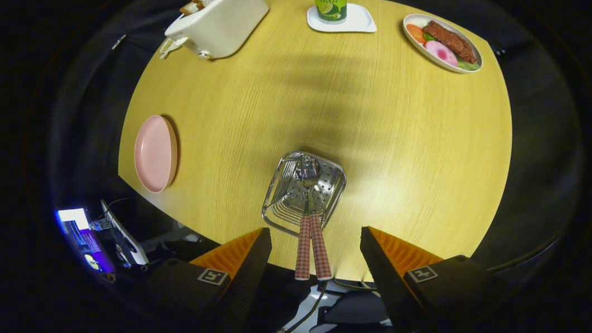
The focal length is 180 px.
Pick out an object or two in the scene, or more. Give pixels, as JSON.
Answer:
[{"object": "spoon", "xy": [308, 170]}, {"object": "bare pink plate", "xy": [154, 153]}, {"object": "wire cutlery holder", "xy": [332, 188]}, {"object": "white coaster", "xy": [357, 22]}, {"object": "fork", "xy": [303, 244]}, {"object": "white toaster", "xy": [223, 21]}]

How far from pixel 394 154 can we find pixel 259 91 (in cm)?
26.3

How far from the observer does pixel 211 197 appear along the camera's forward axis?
34.0 centimetres

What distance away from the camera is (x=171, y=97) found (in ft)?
1.233

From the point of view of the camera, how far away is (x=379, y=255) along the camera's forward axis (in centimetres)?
9.7

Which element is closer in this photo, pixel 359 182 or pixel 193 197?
pixel 359 182

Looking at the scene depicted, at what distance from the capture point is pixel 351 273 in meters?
0.277

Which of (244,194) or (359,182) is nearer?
(359,182)

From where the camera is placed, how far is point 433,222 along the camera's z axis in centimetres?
24.0

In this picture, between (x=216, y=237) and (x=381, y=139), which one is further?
(x=216, y=237)

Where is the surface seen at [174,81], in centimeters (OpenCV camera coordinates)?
(-35.6, -26.7, 37.8)

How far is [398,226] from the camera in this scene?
257 mm

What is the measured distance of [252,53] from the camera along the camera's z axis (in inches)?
12.23

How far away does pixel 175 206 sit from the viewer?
374 mm

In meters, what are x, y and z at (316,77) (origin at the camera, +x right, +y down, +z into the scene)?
(0.031, -0.176, 0.278)

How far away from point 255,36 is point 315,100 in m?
0.257

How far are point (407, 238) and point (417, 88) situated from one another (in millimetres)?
301

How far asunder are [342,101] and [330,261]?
322 mm
